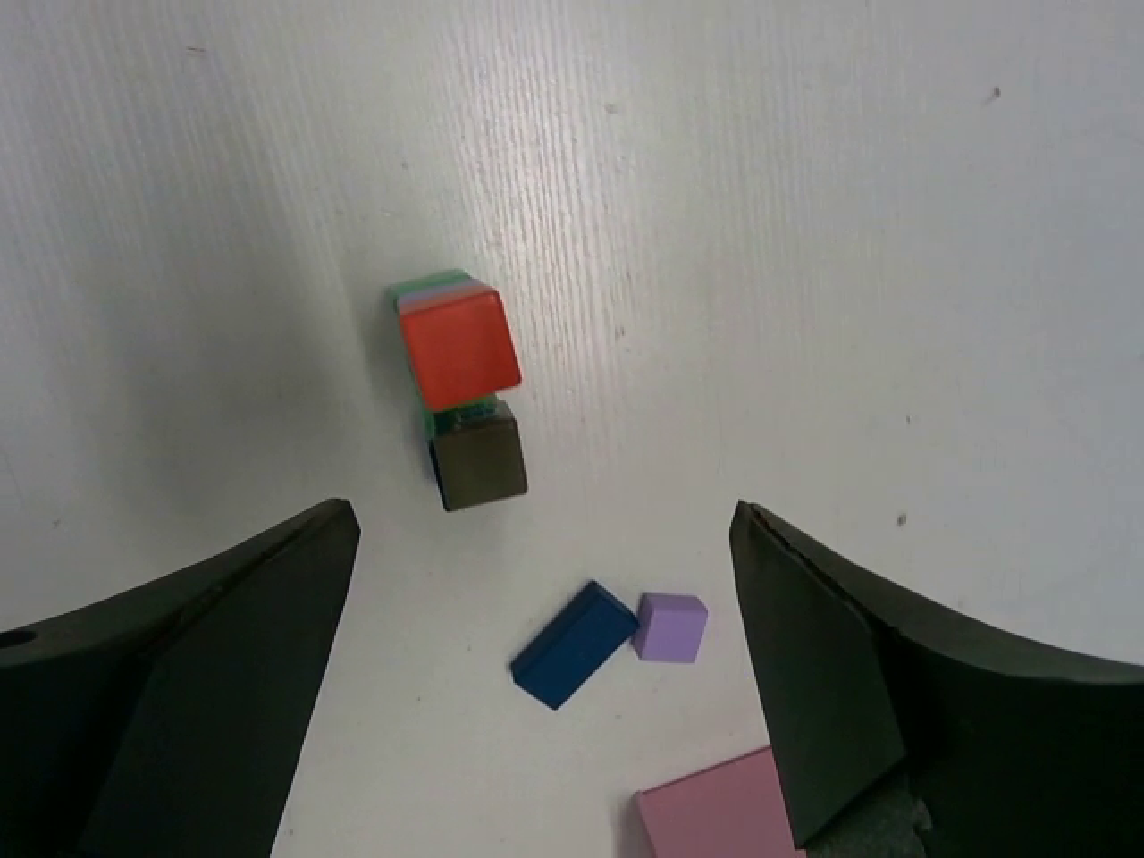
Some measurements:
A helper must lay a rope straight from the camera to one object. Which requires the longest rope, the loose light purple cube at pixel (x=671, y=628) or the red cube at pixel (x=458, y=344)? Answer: The loose light purple cube.
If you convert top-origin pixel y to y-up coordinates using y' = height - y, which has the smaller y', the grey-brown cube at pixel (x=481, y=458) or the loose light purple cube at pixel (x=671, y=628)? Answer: The loose light purple cube.
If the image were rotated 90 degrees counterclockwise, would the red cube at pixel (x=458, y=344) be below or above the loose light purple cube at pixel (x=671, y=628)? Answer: Below.
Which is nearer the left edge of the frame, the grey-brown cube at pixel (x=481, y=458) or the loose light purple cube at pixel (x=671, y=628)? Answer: The grey-brown cube.
